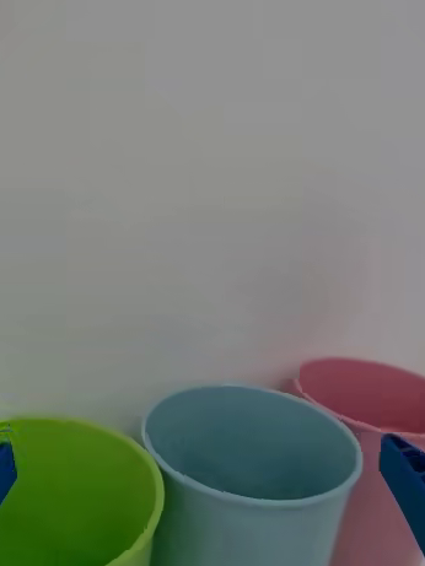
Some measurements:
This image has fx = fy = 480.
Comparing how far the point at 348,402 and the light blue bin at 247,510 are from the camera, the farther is the point at 348,402.
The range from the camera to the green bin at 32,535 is 35 centimeters.
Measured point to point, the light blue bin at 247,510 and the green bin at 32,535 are 18 centimeters apart.
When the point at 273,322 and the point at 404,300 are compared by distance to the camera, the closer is the point at 273,322.
